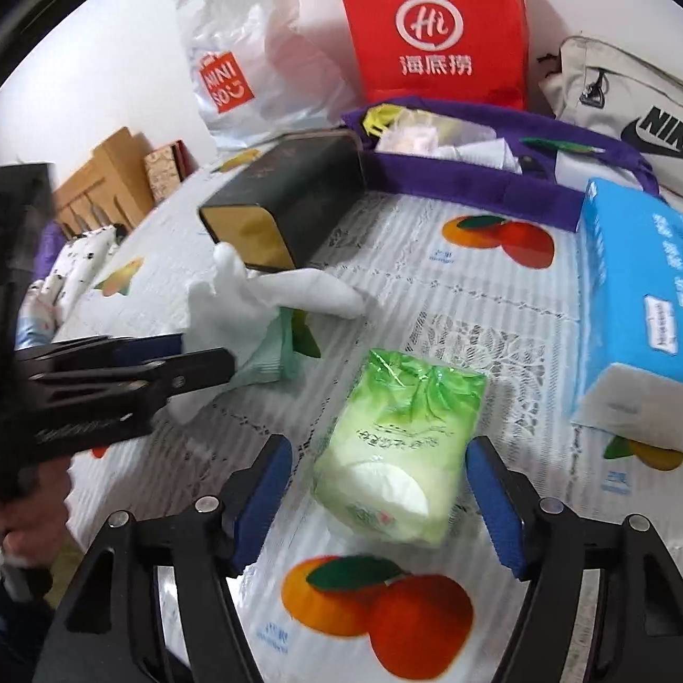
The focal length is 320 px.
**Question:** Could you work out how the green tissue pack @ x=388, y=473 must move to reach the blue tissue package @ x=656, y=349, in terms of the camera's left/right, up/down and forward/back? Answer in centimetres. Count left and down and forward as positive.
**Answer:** -10.5, -4.6, -2.3

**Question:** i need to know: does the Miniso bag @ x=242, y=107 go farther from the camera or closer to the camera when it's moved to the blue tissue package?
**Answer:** closer

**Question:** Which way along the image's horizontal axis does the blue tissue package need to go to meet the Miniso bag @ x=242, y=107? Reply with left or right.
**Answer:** left

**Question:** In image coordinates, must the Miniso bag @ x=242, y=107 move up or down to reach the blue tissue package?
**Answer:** down

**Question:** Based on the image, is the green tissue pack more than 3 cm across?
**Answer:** yes

